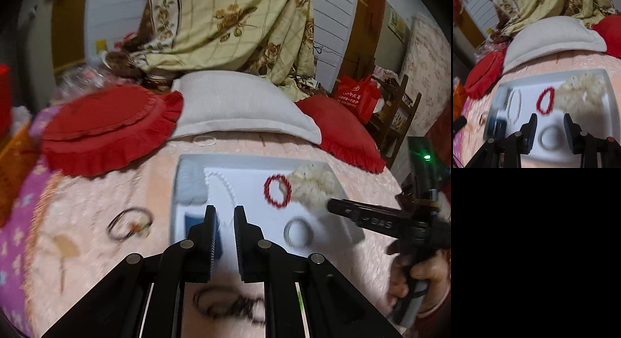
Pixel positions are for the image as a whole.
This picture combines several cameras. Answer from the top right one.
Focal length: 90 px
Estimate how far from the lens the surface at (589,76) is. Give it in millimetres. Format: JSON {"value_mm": 186}
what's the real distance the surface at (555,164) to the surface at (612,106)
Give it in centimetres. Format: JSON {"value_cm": 17.2}
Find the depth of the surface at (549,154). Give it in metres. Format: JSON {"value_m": 0.148}
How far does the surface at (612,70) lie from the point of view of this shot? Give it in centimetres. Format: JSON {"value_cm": 19.1}
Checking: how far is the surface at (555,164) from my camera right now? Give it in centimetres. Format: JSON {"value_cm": 13.0}
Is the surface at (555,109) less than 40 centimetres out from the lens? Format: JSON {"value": true}
